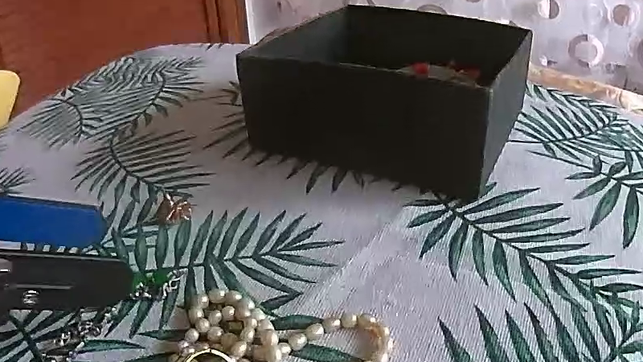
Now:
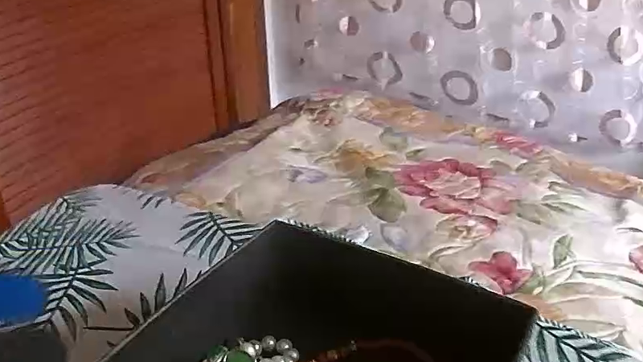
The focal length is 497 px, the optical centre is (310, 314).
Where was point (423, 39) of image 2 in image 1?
out of view
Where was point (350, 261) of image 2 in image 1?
[405, 19]
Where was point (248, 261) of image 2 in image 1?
[335, 22]
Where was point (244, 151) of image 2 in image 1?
hidden
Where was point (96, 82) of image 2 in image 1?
[103, 13]
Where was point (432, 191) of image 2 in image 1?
hidden
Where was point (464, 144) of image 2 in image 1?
hidden
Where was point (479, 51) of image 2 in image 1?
out of view
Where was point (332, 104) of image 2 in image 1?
hidden
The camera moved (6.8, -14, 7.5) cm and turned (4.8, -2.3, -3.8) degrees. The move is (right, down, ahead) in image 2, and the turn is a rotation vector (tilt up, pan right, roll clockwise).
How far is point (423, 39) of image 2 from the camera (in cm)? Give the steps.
In image 1: out of view, so can't triangulate
Estimated depth ≈ 174.8 cm
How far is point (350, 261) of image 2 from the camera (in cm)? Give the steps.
In image 1: (405, 19)
Lens distortion: too large to triangulate
Estimated depth ≈ 21.5 cm
